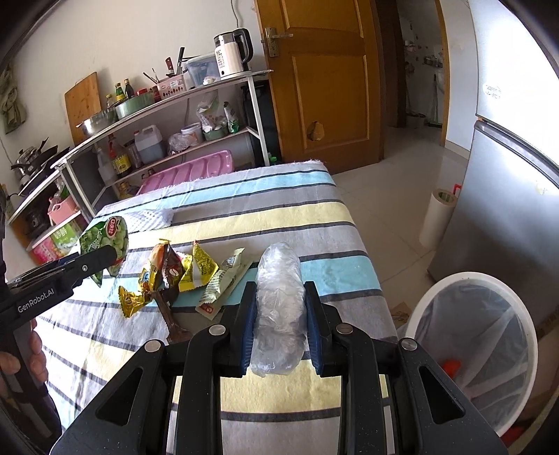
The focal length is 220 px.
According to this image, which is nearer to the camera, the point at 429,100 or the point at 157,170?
the point at 157,170

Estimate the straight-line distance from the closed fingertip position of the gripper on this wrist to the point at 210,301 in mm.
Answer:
88

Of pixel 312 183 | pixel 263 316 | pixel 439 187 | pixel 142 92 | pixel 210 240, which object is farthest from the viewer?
pixel 439 187

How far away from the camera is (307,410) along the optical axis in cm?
11.8

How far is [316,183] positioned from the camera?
345 millimetres

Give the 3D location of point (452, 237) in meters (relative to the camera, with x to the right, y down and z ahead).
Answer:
(0.564, 0.006, 0.524)

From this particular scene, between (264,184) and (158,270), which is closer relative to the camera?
(158,270)

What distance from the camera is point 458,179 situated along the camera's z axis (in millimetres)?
1203

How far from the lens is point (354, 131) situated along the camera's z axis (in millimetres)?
1233

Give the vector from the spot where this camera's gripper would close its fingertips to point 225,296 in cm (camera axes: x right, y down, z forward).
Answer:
(-5.4, 2.4, 7.6)

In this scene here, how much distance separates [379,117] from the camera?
1.212 meters

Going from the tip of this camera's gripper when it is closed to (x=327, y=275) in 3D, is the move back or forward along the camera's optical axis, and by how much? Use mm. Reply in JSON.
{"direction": "forward", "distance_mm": 78}

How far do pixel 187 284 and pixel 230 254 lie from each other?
63mm

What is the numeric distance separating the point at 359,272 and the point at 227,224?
187 millimetres

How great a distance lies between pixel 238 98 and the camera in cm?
115.3

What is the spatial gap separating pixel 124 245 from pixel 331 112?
1286 mm

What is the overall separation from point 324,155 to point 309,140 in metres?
0.146

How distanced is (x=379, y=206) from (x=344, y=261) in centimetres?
100.0

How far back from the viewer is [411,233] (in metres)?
0.896

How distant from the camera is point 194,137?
1093 millimetres

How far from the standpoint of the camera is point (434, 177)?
1.248m

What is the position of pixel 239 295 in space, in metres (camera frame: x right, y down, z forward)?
(-0.038, 0.060, 0.205)

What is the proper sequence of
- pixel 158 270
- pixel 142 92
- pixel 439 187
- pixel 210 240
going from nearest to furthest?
pixel 158 270, pixel 210 240, pixel 142 92, pixel 439 187

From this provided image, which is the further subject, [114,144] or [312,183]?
[114,144]

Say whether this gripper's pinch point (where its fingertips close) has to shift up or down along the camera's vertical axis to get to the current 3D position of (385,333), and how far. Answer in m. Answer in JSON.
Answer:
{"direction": "down", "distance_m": 0.047}

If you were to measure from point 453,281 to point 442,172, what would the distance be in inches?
64.91

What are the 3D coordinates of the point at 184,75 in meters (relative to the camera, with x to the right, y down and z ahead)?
(-0.494, -0.840, 0.824)
